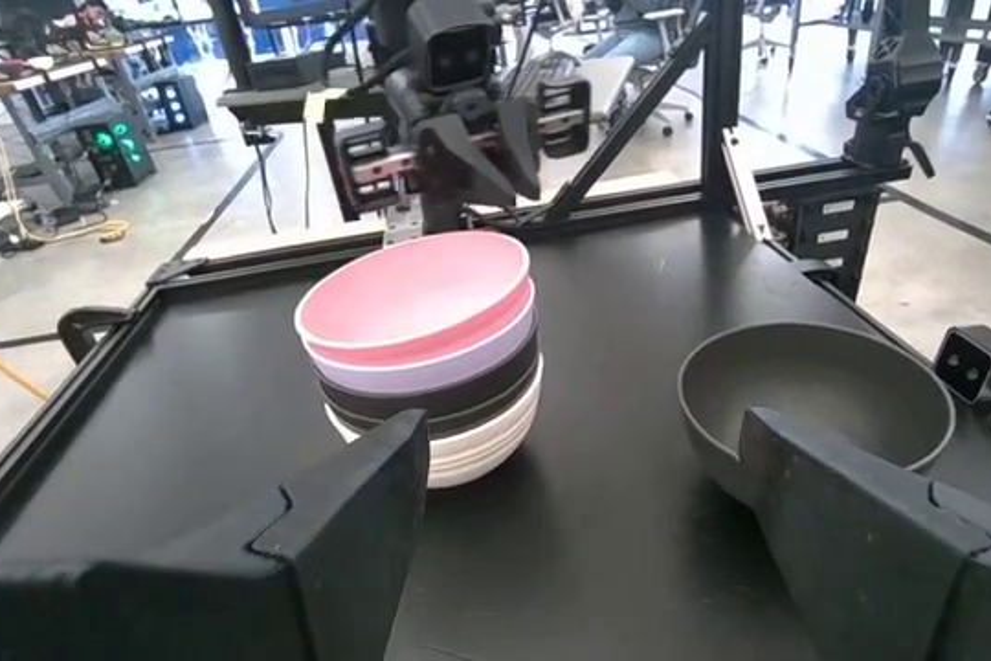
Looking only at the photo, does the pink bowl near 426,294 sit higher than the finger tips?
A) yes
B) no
A) yes
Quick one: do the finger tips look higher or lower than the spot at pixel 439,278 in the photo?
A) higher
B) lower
B) lower
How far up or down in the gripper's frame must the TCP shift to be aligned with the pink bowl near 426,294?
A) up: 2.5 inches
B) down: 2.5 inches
B) down: 2.5 inches
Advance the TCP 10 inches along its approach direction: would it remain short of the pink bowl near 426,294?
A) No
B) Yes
B) Yes
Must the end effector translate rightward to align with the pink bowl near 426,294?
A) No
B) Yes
A) No
